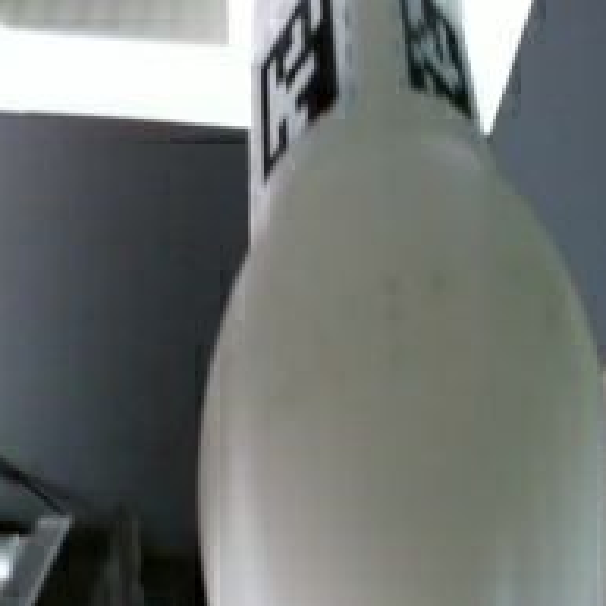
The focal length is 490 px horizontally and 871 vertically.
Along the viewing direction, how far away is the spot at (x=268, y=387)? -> The distance between the lens and the spot at (x=268, y=387) is 6.3cm.
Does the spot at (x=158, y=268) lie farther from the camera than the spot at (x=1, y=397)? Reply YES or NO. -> NO
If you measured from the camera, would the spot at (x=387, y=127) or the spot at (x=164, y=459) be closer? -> Of the spot at (x=387, y=127) and the spot at (x=164, y=459), the lower depth value goes to the spot at (x=387, y=127).
